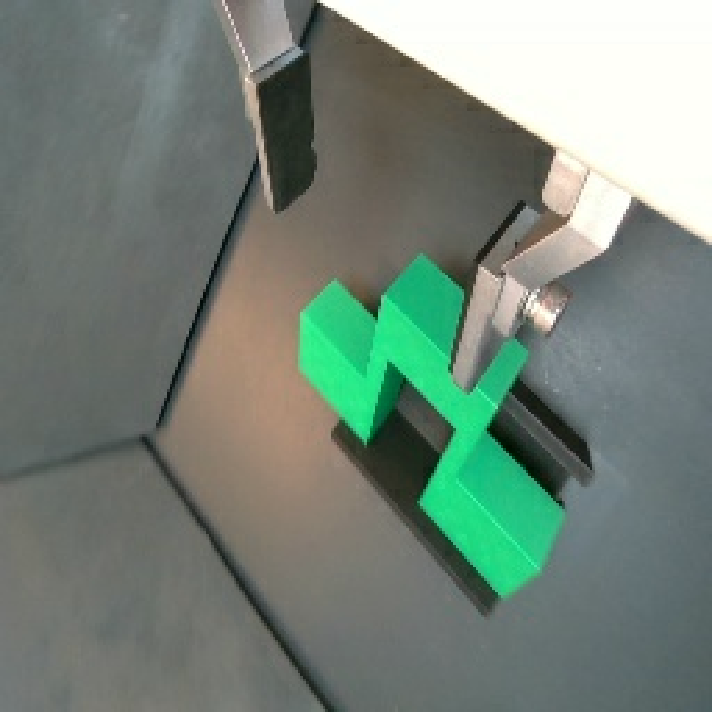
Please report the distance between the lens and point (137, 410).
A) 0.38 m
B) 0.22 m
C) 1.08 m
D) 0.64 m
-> A
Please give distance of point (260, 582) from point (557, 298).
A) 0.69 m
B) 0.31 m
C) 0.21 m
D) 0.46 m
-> B
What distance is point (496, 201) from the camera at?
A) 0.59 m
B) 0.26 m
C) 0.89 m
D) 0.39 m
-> B
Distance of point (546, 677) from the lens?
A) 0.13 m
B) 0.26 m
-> B
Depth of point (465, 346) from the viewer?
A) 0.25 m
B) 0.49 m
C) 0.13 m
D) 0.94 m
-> C
